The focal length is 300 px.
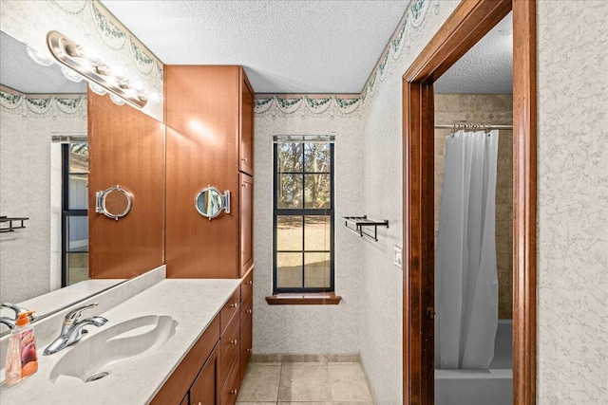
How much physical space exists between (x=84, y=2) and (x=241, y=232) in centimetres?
158

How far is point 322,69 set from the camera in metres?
2.27

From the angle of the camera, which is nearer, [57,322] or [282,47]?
[57,322]

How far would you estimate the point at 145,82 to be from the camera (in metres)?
2.01

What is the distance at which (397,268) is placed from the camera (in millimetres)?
1697

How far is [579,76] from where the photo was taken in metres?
0.62

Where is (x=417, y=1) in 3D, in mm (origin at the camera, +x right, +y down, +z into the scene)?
(535, -949, 1437)

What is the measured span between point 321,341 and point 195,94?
7.72 feet

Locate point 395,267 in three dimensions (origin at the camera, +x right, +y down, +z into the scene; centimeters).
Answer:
(52, 37, 174)

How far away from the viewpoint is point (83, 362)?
3.93 ft

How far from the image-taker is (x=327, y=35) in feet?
5.93

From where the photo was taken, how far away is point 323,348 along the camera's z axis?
278 cm

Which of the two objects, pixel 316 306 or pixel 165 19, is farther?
pixel 316 306

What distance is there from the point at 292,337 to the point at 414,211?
1.87 metres

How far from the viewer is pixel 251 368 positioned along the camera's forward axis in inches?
105

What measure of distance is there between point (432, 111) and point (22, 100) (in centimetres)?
174

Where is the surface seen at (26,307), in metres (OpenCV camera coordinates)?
(-1.06, 0.40, 1.16)

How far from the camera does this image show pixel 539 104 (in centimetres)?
73

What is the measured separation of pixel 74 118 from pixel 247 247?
1.48 m

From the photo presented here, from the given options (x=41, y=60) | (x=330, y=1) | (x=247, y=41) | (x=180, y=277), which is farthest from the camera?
(x=180, y=277)

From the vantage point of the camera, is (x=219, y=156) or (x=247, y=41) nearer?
(x=247, y=41)

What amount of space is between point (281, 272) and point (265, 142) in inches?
48.5

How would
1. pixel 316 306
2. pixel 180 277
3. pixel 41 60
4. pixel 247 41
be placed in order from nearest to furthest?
1. pixel 41 60
2. pixel 247 41
3. pixel 180 277
4. pixel 316 306
